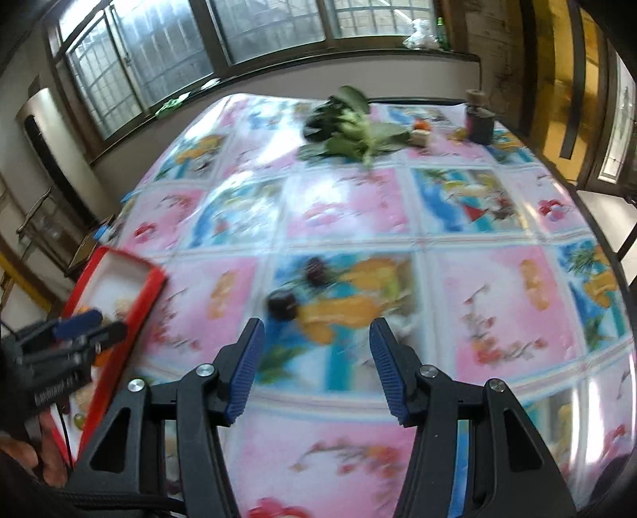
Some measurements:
Operator: Before I pick it up, is the dark round blob located at <283, 305> wider than 0.06 m? True or false?
Robot: False
Operator: Which one is more distant from the lens: the tray located at <120, 279> or the dark round blob located at <283, 305>?
Robot: The tray
Operator: How much distance separates the camera from the dark cup located at <482, 123> in m?
Robot: 0.283 m
